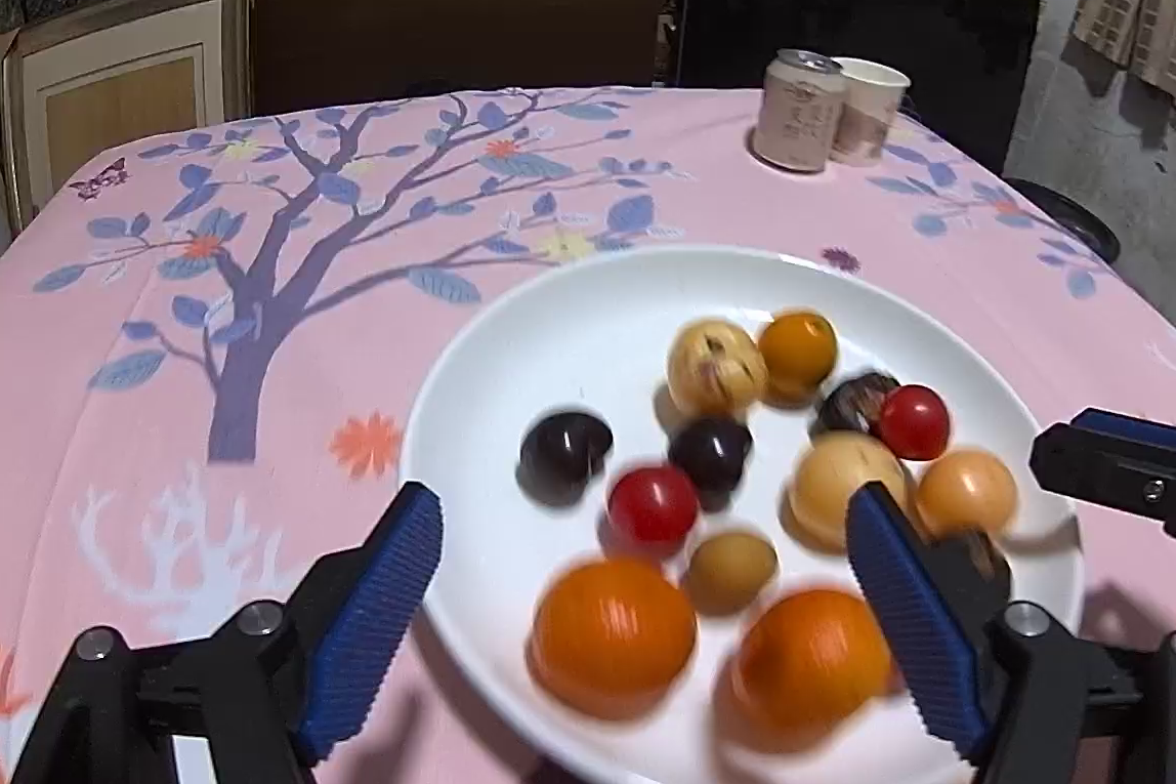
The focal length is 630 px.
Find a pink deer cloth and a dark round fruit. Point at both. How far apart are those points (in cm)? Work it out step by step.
Pink deer cloth: at (138, 372), depth ~ 23.5 cm
Dark round fruit: at (709, 452), depth ~ 21.6 cm
Difference across the image ~ 27.0 cm
Depth difference = 23.5 - 21.6 = 1.9 cm
Distance = sqrt(difference across the image**2 + depth difference**2) = sqrt(27.0**2 + 1.9**2) = 27.1 cm
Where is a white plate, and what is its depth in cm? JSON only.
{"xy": [537, 312], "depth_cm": 26.6}
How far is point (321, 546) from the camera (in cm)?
19.5
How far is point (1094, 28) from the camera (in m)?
1.13
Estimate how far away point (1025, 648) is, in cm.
6.5
